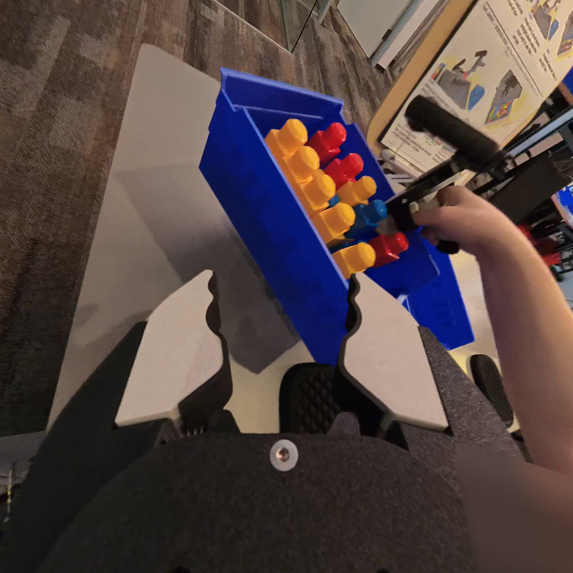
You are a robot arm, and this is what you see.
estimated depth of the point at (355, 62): 311.2 centimeters
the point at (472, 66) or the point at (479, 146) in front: the point at (479, 146)
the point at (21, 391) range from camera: 69.5 centimeters
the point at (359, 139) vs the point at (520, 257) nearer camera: the point at (520, 257)
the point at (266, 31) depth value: 218.2 centimeters
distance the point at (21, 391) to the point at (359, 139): 106.9 centimeters
